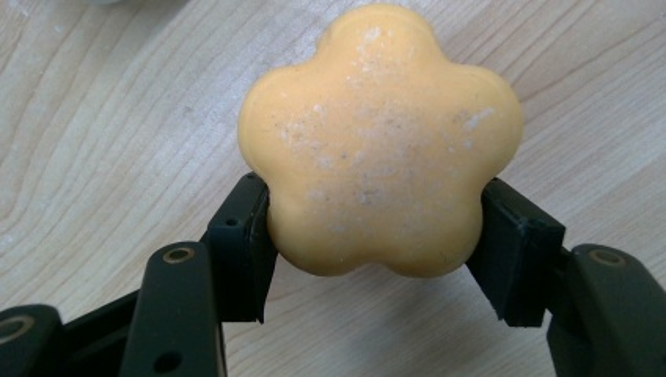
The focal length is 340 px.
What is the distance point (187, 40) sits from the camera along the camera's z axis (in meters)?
0.118

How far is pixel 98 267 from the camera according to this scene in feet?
0.460

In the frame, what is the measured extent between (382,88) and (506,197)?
0.127 ft

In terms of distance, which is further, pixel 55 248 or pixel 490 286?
pixel 55 248

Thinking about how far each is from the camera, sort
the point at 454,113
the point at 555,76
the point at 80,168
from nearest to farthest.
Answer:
the point at 454,113 < the point at 555,76 < the point at 80,168

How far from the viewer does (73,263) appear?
141mm

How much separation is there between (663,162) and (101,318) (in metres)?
0.164

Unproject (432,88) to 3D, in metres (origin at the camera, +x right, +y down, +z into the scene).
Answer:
(0.020, -0.020, 0.068)

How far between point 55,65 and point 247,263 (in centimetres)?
11.8

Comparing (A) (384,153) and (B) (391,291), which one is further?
(B) (391,291)

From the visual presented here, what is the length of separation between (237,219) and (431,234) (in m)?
0.041

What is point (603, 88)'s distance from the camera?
0.110 m

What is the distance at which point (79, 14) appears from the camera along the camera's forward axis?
120 millimetres

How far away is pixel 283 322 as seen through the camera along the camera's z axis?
137mm

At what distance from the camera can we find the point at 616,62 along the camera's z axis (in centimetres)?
10.8

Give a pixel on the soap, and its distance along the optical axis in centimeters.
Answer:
[380, 142], 6.8 centimeters

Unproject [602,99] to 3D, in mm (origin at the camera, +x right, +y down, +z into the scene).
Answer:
(88, -29, 110)

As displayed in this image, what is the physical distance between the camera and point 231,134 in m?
0.124
